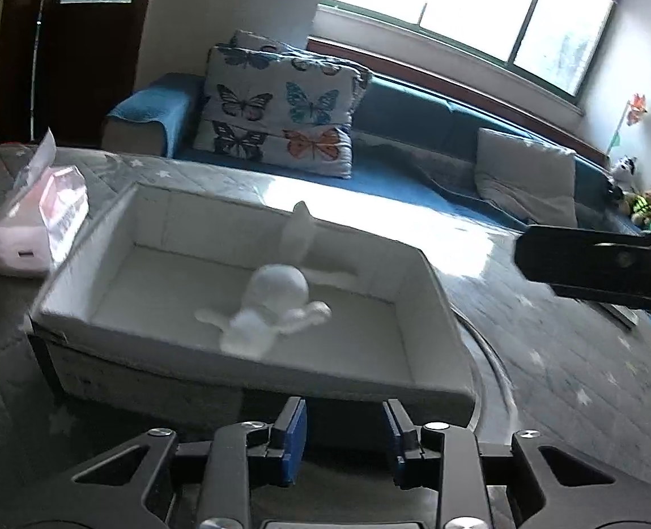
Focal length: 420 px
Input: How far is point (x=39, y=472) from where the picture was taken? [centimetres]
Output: 19 cm
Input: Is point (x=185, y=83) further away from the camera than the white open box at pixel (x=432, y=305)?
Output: yes
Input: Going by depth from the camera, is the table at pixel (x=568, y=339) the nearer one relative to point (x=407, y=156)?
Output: yes
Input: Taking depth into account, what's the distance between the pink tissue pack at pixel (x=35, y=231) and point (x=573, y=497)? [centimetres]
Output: 38 cm
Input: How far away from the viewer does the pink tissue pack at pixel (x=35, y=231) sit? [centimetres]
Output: 29 cm
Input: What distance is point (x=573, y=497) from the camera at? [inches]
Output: 2 in
